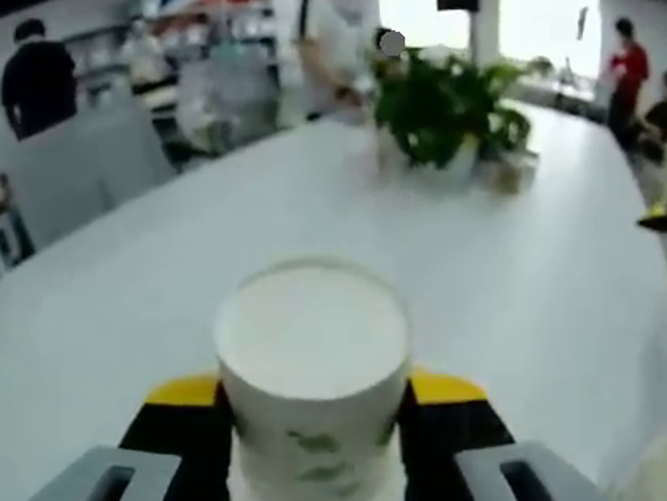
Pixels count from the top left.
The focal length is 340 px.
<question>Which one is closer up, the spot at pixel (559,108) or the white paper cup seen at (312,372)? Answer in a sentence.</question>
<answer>The white paper cup seen at (312,372) is closest.</answer>
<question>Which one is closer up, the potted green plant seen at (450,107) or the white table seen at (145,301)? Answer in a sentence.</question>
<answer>The white table is closest.</answer>
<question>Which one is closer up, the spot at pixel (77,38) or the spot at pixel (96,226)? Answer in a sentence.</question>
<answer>The spot at pixel (96,226) is closest.</answer>
